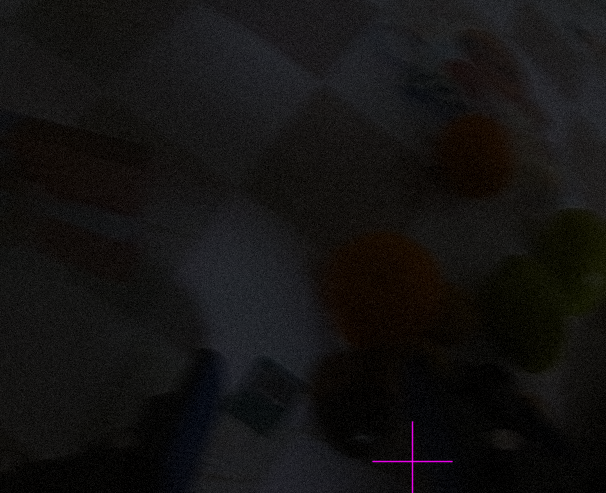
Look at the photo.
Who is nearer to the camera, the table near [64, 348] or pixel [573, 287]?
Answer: The table near [64, 348].
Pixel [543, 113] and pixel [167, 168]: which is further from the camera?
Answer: Pixel [543, 113].
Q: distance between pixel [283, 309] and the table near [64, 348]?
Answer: 0.080 metres.
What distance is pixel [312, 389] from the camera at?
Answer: 0.147 metres.
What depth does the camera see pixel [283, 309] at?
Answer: 0.149 metres.
